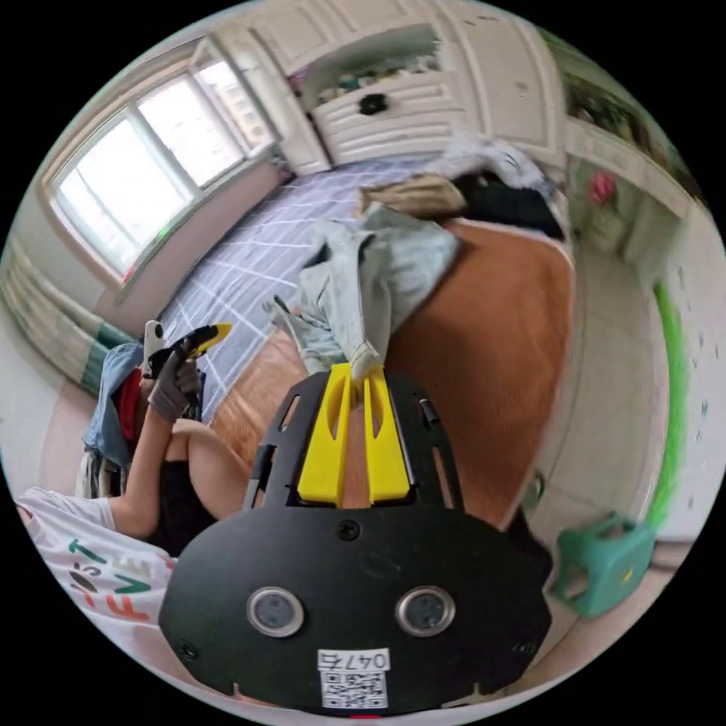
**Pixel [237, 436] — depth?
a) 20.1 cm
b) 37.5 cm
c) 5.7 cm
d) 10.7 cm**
b)

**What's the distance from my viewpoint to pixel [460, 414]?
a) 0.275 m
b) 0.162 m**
a)

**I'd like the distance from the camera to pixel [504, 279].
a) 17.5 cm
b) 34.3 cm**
b)

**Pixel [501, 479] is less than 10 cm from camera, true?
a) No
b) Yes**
a)

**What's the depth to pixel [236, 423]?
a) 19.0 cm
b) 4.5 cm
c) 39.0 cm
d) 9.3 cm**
c)

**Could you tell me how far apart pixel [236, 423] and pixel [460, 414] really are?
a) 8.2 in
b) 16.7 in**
b)

